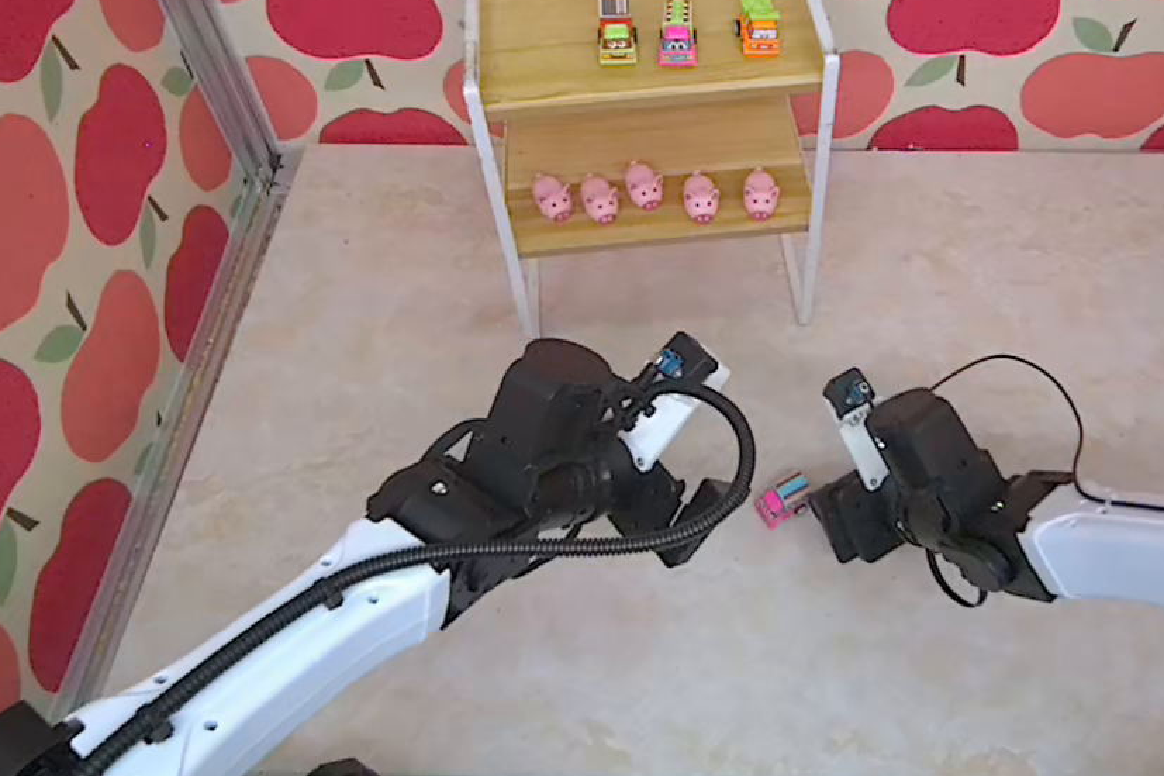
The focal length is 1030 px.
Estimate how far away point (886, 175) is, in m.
1.224
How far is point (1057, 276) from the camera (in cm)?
112.8
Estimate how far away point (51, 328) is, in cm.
87.6
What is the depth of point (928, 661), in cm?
86.2
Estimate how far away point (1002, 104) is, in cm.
122.7
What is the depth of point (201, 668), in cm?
47.1
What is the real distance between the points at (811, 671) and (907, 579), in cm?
12.0
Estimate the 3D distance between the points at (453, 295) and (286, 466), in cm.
24.1
